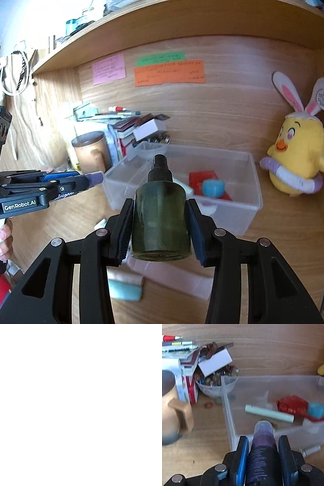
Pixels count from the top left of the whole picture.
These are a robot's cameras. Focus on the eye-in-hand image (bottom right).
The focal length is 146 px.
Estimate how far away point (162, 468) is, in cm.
18.3
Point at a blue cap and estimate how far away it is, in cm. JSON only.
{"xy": [315, 408], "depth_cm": 29.0}
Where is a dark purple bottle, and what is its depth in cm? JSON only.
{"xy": [263, 471], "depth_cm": 8.5}
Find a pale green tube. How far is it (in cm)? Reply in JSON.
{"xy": [269, 413], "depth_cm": 31.1}
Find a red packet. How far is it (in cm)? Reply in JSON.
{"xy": [291, 403], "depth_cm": 32.6}
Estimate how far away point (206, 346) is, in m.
0.333
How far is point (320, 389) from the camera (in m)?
0.372
